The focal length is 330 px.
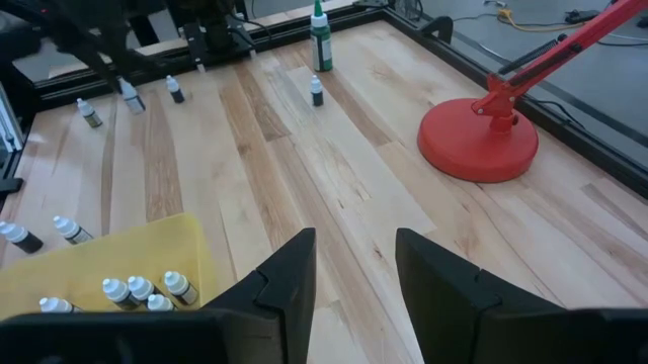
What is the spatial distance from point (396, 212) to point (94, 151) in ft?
1.541

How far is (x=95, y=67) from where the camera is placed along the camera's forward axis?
15.92 inches

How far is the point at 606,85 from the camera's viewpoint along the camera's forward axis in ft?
6.545

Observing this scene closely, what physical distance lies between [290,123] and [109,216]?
0.276 metres

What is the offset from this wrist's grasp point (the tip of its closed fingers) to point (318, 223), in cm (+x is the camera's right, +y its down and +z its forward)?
(-1.8, 2.8, 27.1)

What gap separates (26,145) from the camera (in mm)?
537

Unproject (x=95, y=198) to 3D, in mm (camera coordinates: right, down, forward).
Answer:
(-309, 20, 440)

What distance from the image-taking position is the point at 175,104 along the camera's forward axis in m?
0.580

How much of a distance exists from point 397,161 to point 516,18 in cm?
302.7

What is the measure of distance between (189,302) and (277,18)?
0.671 metres

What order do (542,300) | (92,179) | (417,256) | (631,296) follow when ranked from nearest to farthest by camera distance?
(542,300) < (417,256) < (631,296) < (92,179)

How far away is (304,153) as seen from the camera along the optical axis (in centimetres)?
46.4

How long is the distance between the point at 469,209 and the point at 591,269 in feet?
0.404

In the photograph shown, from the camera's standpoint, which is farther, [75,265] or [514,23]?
[514,23]

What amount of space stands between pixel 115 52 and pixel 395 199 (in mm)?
393

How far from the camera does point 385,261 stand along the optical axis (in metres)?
0.341

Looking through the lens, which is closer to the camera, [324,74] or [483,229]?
[483,229]

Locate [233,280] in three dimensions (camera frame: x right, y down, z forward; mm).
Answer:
(-95, 101, 341)

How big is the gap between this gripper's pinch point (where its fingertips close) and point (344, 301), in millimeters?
227

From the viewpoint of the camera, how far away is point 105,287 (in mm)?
297

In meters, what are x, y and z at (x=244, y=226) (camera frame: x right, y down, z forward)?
(-0.095, 0.051, 0.387)

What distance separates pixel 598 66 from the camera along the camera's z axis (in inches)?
84.49

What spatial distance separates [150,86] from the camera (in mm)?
633

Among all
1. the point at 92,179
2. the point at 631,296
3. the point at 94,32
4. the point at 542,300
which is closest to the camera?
the point at 542,300

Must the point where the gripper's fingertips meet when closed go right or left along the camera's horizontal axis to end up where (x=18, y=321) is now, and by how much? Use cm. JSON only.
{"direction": "left", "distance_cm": 4.3}

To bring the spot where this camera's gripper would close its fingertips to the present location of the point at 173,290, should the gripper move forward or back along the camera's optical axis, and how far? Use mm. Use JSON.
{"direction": "forward", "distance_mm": 194}

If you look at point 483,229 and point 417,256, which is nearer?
point 417,256
